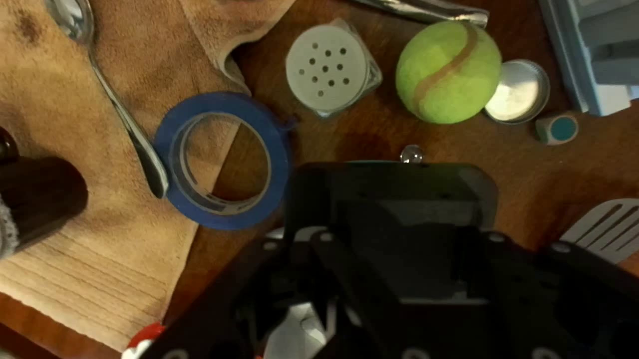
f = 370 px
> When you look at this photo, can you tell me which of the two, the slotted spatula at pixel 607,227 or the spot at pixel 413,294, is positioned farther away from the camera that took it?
My answer is the slotted spatula at pixel 607,227.
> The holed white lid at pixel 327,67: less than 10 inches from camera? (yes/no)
yes
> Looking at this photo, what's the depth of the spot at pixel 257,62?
11 inches, roughly.
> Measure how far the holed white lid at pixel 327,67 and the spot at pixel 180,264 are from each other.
My estimate is 10 inches.
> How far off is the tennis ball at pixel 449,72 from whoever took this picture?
It's roughly 8 inches from the lens.
